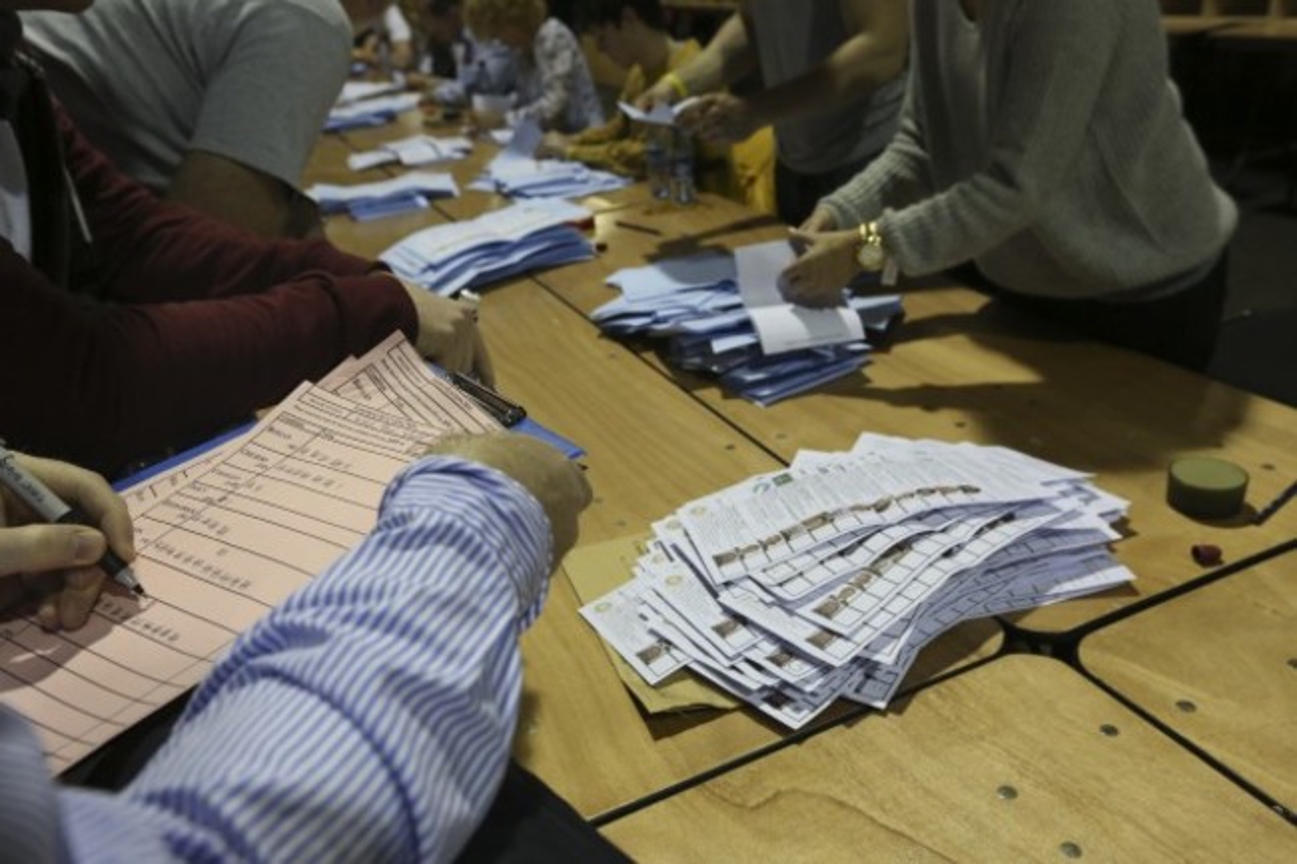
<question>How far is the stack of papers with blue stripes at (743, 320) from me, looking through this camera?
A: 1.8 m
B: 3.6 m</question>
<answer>A: 1.8 m</answer>
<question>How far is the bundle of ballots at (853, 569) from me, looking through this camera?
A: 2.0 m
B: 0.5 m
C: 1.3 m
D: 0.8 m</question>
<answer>C: 1.3 m</answer>
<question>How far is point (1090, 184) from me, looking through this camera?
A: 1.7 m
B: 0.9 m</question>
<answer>A: 1.7 m</answer>
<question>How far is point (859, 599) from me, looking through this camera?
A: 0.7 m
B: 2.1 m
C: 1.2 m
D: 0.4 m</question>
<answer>C: 1.2 m</answer>
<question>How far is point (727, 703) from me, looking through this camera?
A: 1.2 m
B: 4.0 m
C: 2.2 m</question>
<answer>A: 1.2 m</answer>
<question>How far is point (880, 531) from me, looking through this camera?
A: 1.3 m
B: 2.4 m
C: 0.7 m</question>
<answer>A: 1.3 m</answer>
